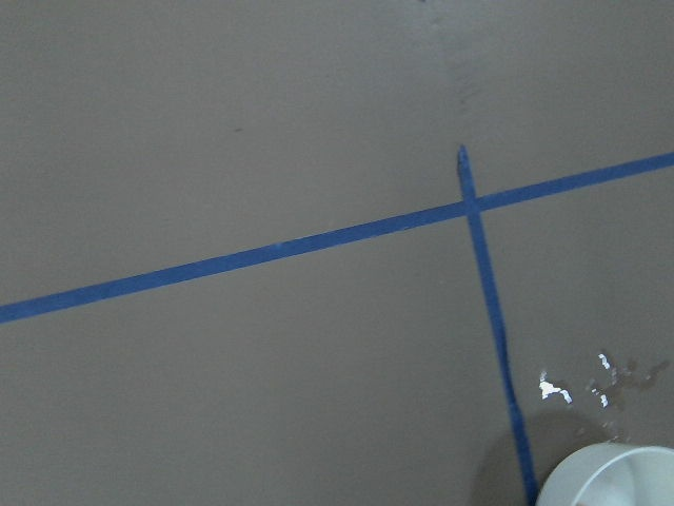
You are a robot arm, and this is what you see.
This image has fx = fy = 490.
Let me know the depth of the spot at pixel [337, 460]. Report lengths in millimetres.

309

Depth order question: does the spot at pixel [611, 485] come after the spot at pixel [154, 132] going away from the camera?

yes

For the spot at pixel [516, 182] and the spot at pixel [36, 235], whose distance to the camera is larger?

spot at pixel [516, 182]

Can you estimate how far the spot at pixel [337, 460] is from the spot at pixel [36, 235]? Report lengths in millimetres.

225

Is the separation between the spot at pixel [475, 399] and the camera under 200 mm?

no

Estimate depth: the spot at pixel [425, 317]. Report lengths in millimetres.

326

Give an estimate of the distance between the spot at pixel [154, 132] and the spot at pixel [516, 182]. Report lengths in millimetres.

243

